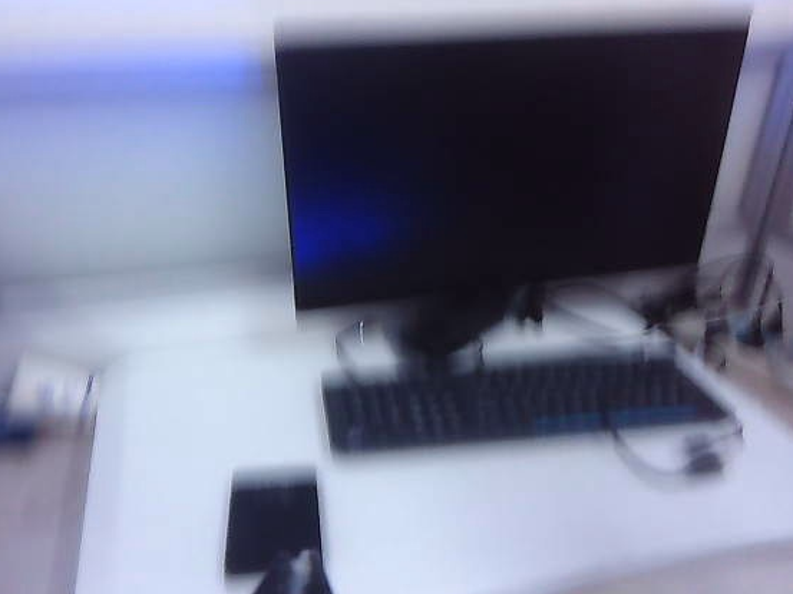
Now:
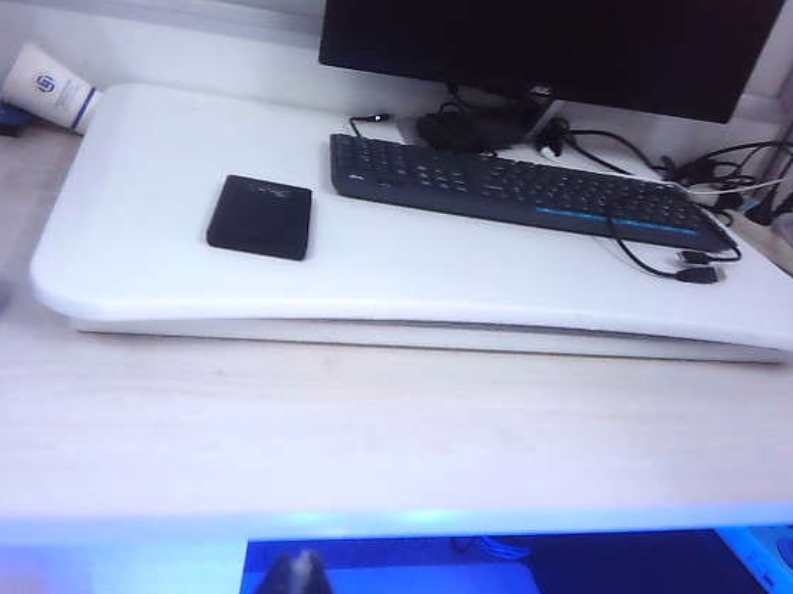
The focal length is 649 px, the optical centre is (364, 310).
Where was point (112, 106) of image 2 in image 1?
[112, 404]
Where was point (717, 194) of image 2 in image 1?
[704, 324]
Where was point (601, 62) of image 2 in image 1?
[561, 246]
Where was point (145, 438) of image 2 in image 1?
out of view
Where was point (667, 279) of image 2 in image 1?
[675, 478]
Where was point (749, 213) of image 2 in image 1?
[739, 335]
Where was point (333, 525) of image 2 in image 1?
out of view
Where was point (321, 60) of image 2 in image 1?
[299, 308]
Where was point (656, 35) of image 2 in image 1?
[607, 212]
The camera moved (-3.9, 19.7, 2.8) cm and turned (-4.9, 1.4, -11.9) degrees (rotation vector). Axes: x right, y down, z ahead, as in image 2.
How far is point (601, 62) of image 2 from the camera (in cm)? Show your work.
Same point in image 1: (561, 246)
Lens distortion: small
Without the rotation = (561, 246) rotated by (4.9, -1.4, 11.9) degrees = (560, 231)
Disparity in y = 231 − 62 = 169 px
Pixels from centre = 231 − 310 = -79 px
Depth = (focal length × move down − pixels from centre × move ahead) ÷ disparity = (649 × 19.7 − (-79) × 2.8) ÷ 169 = (12785.3 − (-221.2)) ÷ 169 = 13006.5 ÷ 169 = 77.0 cm
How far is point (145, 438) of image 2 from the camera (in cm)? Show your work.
Same point in image 1: out of view, so can't triangulate
Depth by eye ≈ 41.7 cm
